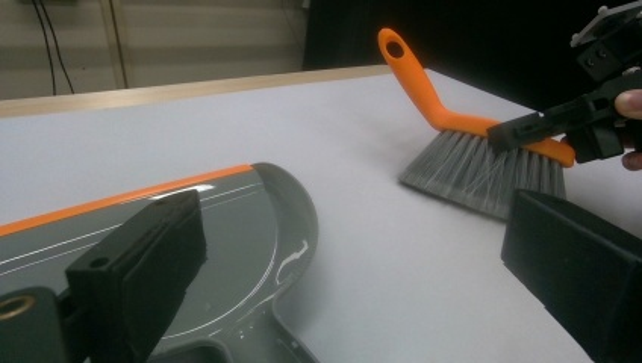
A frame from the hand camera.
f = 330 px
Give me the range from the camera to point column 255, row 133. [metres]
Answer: 0.344 metres.
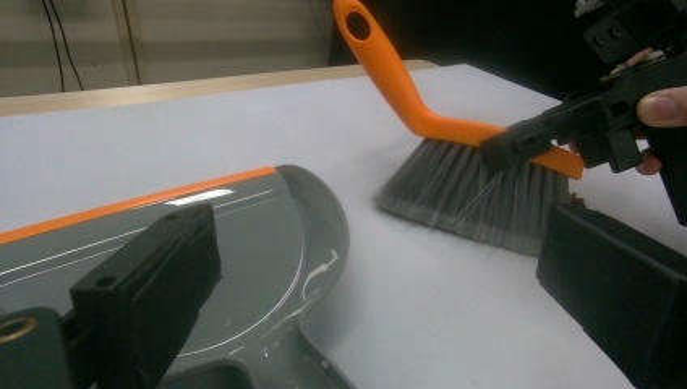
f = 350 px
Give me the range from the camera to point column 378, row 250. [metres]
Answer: 0.230 metres.
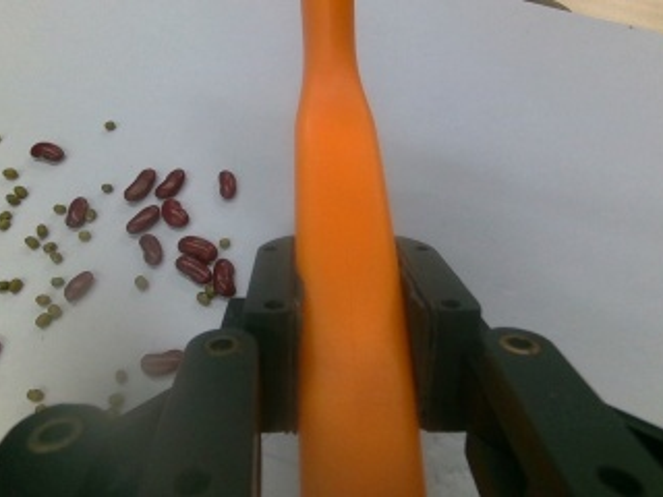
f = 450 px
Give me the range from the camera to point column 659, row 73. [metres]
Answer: 0.225 metres.
